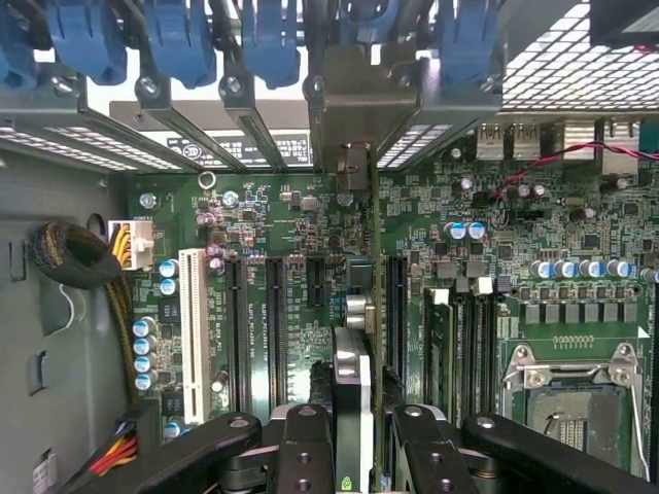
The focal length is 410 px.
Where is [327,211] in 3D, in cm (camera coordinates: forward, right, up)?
(20.6, 0.0, 2.0)

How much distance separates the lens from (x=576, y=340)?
0.695 feet

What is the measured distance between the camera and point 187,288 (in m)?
0.195

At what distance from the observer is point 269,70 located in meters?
0.090

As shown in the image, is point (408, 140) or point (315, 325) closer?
point (408, 140)

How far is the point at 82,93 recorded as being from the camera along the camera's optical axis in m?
0.096

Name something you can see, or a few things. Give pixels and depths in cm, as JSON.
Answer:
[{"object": "motherboard", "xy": [279, 267], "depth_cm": 20.5}]

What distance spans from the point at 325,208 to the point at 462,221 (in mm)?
70

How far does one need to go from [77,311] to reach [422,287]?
159 millimetres

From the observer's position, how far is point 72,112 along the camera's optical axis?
0.322 feet

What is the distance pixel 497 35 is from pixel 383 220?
0.385 ft

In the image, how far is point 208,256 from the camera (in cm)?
20.2

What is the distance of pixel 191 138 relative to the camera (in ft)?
0.438

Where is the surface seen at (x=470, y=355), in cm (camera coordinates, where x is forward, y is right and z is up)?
(21.0, 7.3, -5.4)

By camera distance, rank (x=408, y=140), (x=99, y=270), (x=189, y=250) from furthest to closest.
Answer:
(x=189, y=250) > (x=99, y=270) > (x=408, y=140)

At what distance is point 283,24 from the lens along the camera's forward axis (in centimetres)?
8.4

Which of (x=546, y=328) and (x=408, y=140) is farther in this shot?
(x=546, y=328)

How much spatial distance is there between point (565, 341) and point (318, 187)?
152mm
